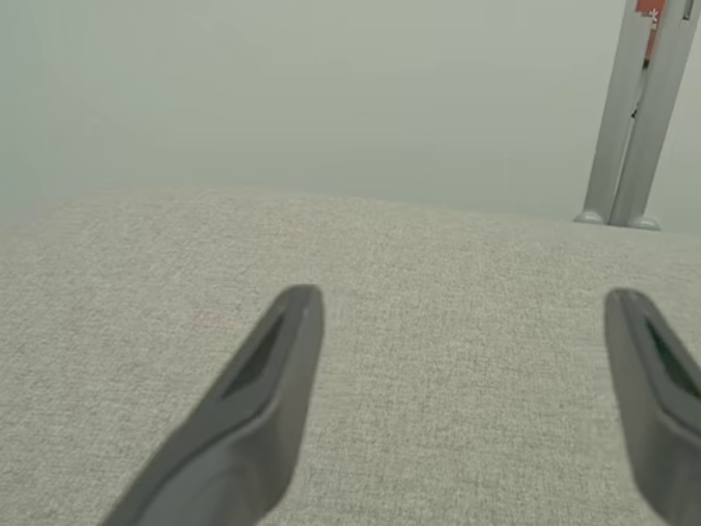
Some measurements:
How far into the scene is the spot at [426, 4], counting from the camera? About 69.8 centimetres
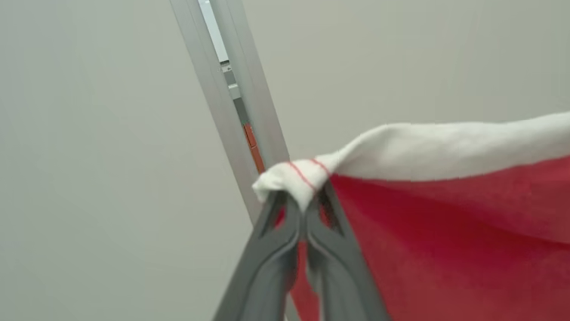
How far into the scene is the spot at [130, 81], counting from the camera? About 42.1 centimetres
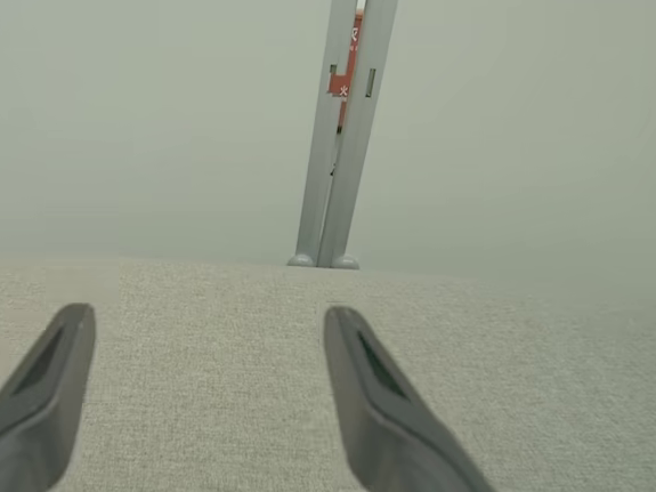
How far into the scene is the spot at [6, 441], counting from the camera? About 6.4 centimetres
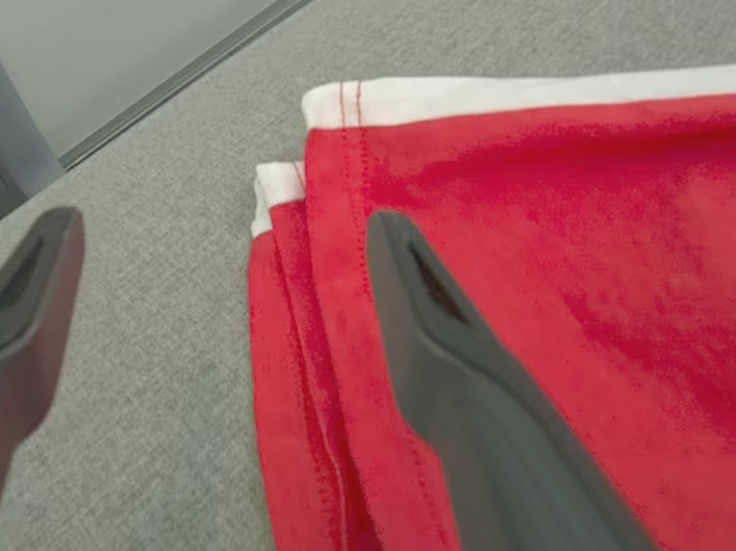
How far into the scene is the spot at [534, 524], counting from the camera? About 7.1 centimetres
